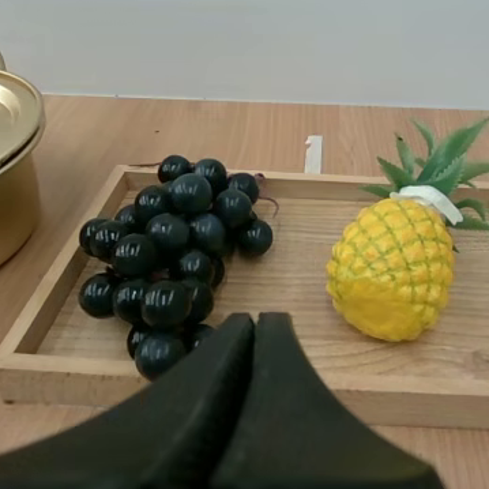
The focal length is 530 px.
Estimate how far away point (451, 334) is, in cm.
26.2
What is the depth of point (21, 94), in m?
0.323
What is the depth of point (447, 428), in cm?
22.8
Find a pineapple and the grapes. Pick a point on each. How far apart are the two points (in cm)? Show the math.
Pineapple: at (395, 270), depth ≈ 22.6 cm
Grapes: at (172, 248), depth ≈ 24.9 cm
Gap in the image plane ≈ 10.2 cm
Depth gap = 24.9 − 22.6 = 2.3 cm
Straight-line distance = √(gap in the image plane² + depth gap²) = √(10.2² + 2.3²) = 10.5 cm
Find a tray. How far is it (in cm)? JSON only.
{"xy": [342, 363], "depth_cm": 24.6}
